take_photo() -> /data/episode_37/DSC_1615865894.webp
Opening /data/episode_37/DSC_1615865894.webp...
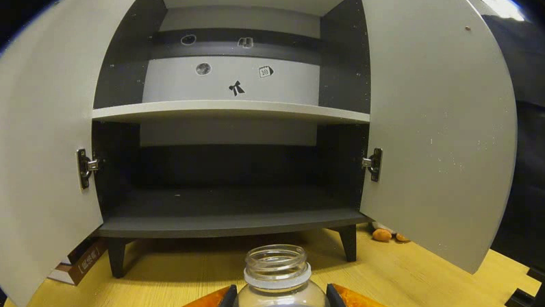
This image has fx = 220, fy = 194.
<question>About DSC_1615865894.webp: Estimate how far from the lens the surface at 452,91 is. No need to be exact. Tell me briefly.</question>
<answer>That's 19 centimeters.</answer>
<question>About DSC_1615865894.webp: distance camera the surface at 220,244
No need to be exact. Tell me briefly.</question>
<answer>The surface at 220,244 sits about 43 centimeters away.</answer>
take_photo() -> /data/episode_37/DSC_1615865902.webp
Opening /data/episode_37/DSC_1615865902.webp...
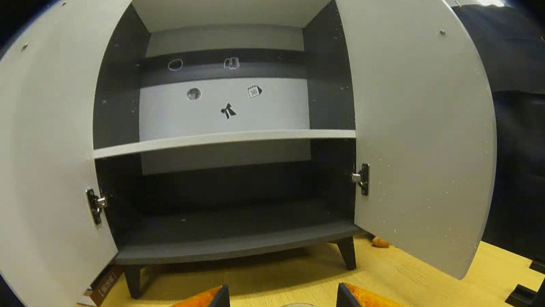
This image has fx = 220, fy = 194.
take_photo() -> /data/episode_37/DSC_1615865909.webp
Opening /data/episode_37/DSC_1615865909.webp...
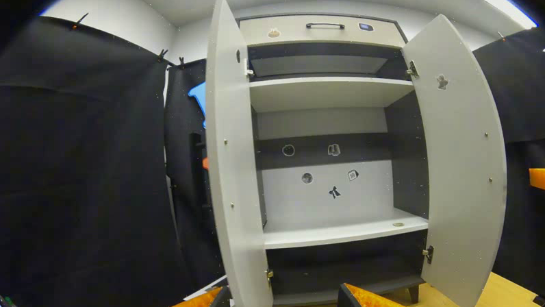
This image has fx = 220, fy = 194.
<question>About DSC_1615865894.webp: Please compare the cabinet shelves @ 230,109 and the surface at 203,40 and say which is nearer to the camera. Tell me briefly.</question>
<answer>The cabinet shelves @ 230,109 are closer to the camera.</answer>
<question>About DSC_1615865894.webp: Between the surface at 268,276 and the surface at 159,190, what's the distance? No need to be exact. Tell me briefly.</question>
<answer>Best guess: 43 centimeters.</answer>
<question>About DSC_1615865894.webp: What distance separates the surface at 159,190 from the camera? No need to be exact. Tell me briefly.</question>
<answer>It's about 44 centimeters away.</answer>
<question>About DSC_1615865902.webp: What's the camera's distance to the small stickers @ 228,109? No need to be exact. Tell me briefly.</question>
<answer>Approximately 57 centimeters.</answer>
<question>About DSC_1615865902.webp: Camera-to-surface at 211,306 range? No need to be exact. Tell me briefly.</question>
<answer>10 centimeters, roughly.</answer>
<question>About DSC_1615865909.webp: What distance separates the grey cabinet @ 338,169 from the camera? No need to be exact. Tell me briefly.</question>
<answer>It's roughly 74 centimeters from the lens.</answer>
